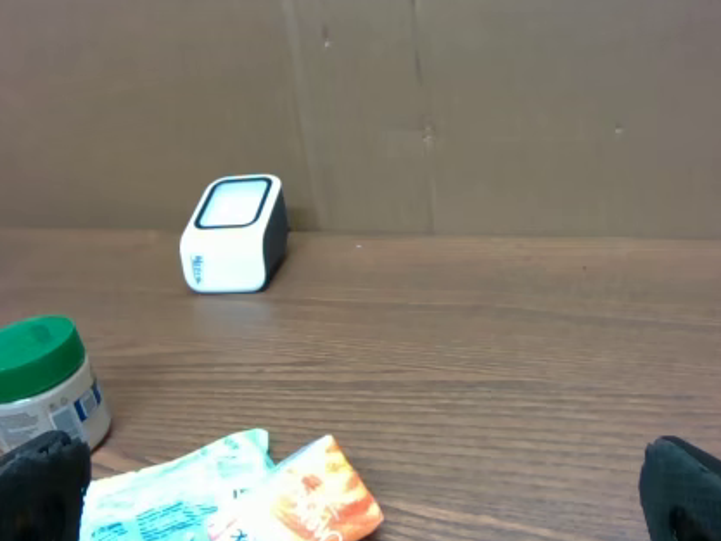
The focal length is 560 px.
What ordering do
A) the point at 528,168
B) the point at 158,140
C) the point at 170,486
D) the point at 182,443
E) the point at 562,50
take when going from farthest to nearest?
1. the point at 158,140
2. the point at 528,168
3. the point at 562,50
4. the point at 182,443
5. the point at 170,486

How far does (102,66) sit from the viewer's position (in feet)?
2.371

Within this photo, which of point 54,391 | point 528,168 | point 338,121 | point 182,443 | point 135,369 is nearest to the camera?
point 54,391

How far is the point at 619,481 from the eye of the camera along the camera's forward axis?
1.014 feet

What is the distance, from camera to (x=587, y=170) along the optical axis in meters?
0.563

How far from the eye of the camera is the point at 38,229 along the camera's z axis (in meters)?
0.917

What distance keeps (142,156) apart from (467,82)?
17.86 inches

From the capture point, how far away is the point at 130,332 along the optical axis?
0.538m

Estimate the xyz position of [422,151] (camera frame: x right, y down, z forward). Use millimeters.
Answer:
(69, -132, 617)

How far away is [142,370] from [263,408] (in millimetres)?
132

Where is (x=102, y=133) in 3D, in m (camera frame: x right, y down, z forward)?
(-0.354, -0.189, 0.775)

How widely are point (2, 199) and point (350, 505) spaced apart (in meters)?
0.889

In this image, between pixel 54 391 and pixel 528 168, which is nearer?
pixel 54 391

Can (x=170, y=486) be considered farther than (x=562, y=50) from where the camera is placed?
No

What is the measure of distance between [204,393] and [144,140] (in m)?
0.448

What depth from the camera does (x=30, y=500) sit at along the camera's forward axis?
0.079 m

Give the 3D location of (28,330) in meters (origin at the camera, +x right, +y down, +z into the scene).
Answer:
(-0.222, 0.040, 0.381)

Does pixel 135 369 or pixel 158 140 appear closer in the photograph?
pixel 135 369

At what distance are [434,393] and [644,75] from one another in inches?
14.06

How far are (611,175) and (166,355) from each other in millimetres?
459

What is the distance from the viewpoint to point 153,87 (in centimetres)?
70.9

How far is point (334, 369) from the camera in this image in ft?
1.449

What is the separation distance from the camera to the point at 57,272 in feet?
2.298
